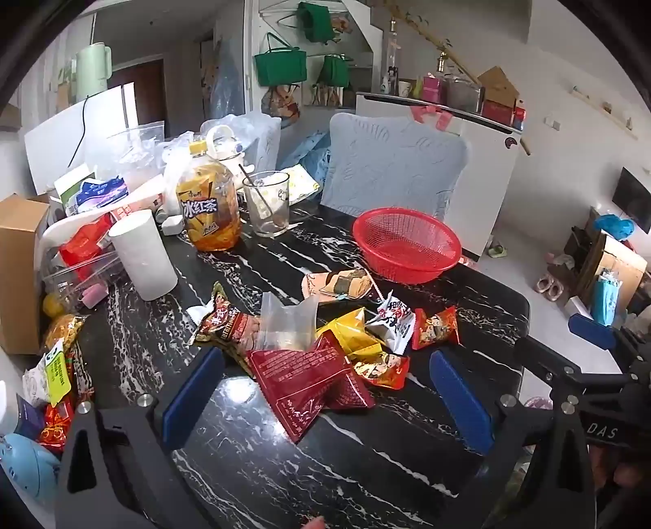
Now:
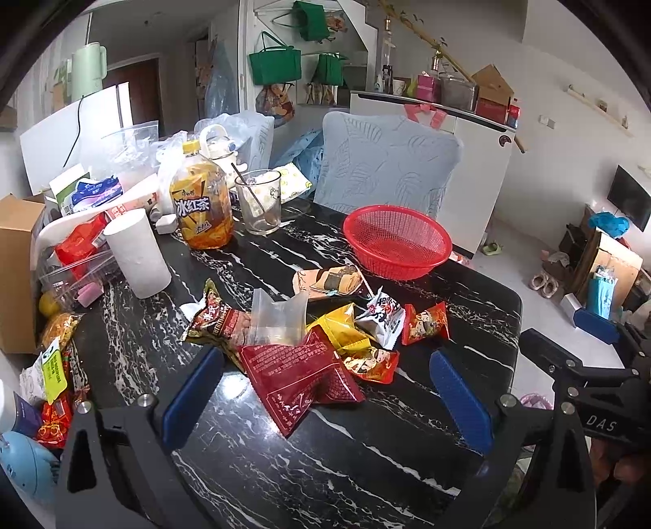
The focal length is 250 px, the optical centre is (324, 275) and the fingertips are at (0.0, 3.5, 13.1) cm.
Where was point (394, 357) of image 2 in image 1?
[404, 362]
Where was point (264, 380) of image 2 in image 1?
[274, 386]
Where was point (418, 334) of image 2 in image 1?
[428, 338]
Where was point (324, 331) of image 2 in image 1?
[334, 336]
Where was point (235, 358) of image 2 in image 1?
[244, 362]
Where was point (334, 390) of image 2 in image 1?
[345, 396]
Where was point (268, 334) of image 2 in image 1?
[278, 339]
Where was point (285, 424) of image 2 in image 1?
[294, 430]
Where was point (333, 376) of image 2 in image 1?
[344, 382]
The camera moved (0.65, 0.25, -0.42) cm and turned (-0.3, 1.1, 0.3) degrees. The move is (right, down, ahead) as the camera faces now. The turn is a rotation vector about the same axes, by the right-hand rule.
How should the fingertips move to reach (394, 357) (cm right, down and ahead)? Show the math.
Same point in image 1: (404, 362)
Lens distortion: small
Corrected for the turn = (404, 362) rotated by (0.3, -1.1, -0.3) degrees = (399, 360)
Shift in x = 399 - 394 = 5 px, too small to triangulate
Estimated depth ≈ 26.0 cm
Right of the camera ≈ 7.7 cm
Down from the camera ≈ 9.1 cm
Offset = (right, down, depth) - fingertips = (7.7, 9.1, 26.0) - (0.0, 3.5, 13.1) = (7.7, 5.6, 12.9) cm
Would the fingertips close on that exact spot? no
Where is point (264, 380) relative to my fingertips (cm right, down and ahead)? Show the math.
Same point in image 1: (274, 386)
Lens distortion: small
Corrected for the turn = (274, 386) rotated by (0.3, -1.1, -0.3) degrees = (270, 385)
Shift in x = 270 - 264 = 6 px, too small to triangulate
Estimated depth ≈ 21.7 cm
Right of the camera ≈ -5.7 cm
Down from the camera ≈ 10.0 cm
Offset = (right, down, depth) - fingertips = (-5.7, 10.0, 21.7) - (0.0, 3.5, 13.1) = (-5.7, 6.5, 8.6) cm
Would the fingertips close on that exact spot? no
